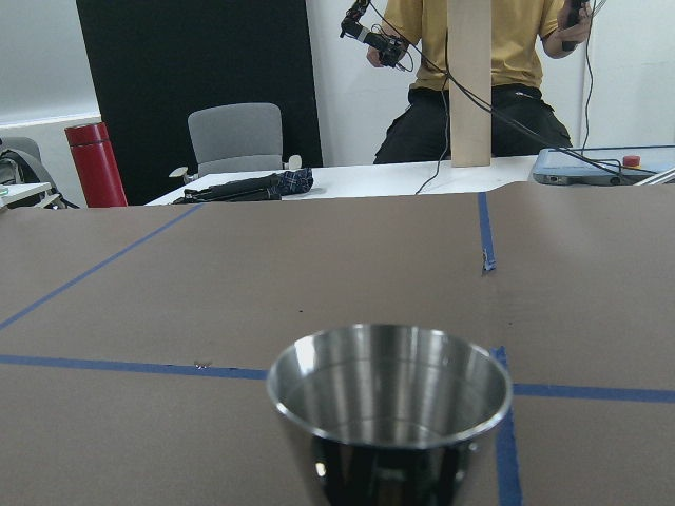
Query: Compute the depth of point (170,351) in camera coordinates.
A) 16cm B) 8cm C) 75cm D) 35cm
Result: D
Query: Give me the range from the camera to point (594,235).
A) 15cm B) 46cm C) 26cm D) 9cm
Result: B
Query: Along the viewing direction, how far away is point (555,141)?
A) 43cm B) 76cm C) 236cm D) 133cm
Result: D
